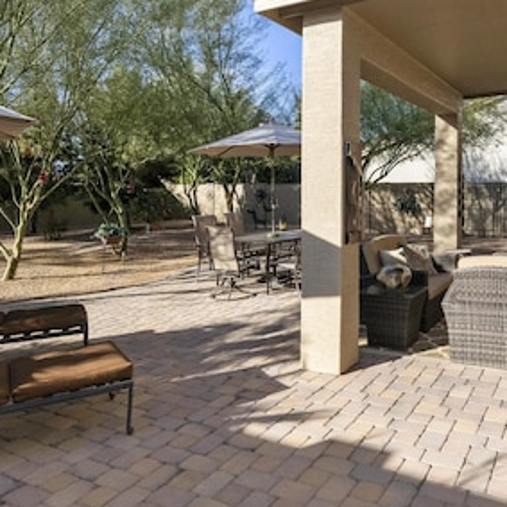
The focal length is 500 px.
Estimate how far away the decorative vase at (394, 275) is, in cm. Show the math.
Edge pixels: (375, 276), (412, 276)
Real size: about 40.2 cm
Size in pixels = 412 - 375 = 37 px
Depth = focal length * real size / size in pixels = 500 * 40.2 / 37 = 543.2 cm
